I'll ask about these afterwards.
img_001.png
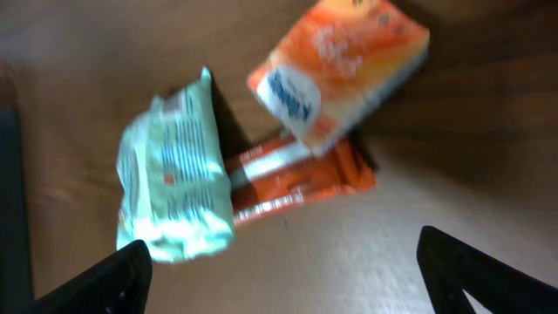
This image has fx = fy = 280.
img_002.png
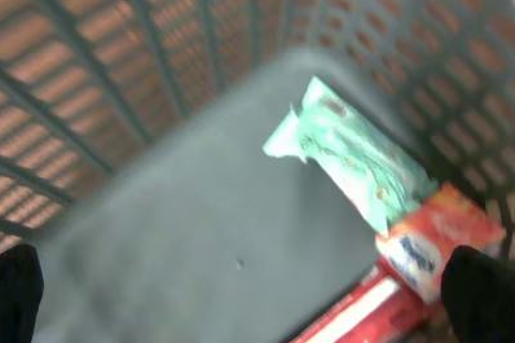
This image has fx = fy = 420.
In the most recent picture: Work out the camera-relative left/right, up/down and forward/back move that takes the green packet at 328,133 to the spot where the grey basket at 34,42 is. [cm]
15.6 left, 4.4 up and 13.4 back
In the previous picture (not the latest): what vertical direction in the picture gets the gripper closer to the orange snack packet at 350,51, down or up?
up
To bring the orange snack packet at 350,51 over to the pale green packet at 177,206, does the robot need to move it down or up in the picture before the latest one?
down
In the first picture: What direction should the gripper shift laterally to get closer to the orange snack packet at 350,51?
right
